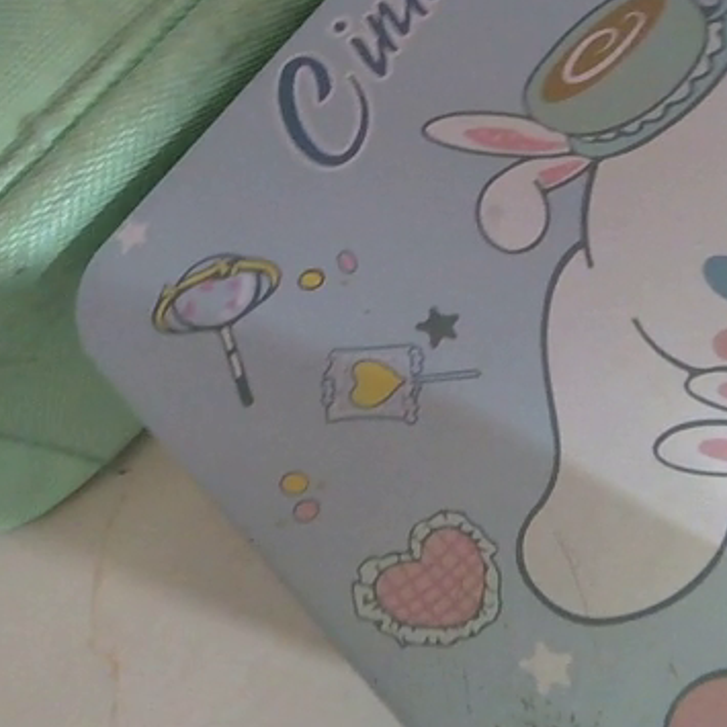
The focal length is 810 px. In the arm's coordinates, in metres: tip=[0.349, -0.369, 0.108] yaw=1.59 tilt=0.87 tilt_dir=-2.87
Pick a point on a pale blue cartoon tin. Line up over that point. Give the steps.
Pale blue cartoon tin: at (627, 283)
Spot straight below the gripper: (404, 562)
Error right in the image ≈ 0.033 m
Error up in the image ≈ 0.035 m
Image right, in the arm's axes = (cos(yaw), sin(yaw)) = (cos(1.59), sin(1.59)) = (-0.019, 1.000)
Image up, in the arm's axes = (-sin(yaw), cos(yaw)) = (-1.000, -0.019)
Move = error right × image right + error up × image up = 0.033 × (-0.019, 1.000) + 0.035 × (-1.000, -0.019) = (-0.036, 0.032) m
New position = tip + move = (0.349, -0.369) + (-0.036, 0.032) = (0.313, -0.337) m
Distance to move = √((-0.036)² + 0.032²) = 0.048 m
Already lined up (within 0.02 m)? 0.048 ≥ 0.02, so no
